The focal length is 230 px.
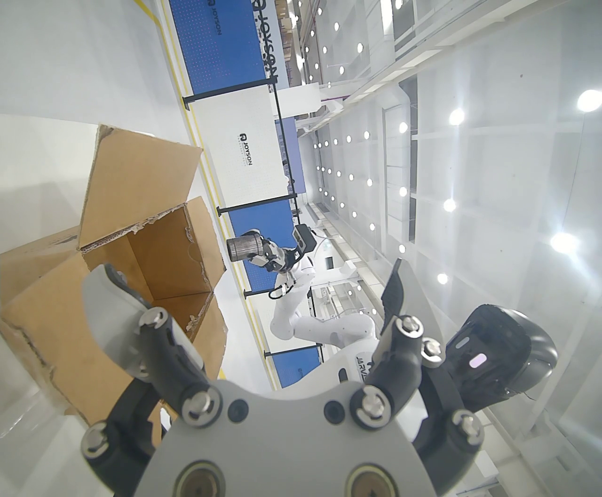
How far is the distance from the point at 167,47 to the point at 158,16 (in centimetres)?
32.1

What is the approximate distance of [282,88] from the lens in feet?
18.87

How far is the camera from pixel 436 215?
5.39 metres

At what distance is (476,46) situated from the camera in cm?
365.4

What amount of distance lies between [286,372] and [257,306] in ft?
4.59

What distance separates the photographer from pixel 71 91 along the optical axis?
101.7cm

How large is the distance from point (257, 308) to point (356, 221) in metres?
5.91

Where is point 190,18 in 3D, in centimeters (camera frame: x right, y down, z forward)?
(-108.9, -262.0, 231.6)

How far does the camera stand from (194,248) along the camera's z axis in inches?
20.38

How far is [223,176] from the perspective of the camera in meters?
3.00

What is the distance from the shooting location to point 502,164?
3859mm

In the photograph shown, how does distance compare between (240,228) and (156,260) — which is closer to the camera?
(156,260)

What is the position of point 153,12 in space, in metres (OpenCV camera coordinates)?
(-1.430, -2.551, 2.146)

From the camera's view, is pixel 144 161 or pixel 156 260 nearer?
pixel 144 161

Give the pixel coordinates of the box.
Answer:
(140, 187)

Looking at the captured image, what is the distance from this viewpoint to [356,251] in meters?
8.46

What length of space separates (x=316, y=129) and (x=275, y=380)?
8.26 metres

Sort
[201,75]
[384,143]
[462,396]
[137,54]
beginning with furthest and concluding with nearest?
[384,143]
[201,75]
[137,54]
[462,396]
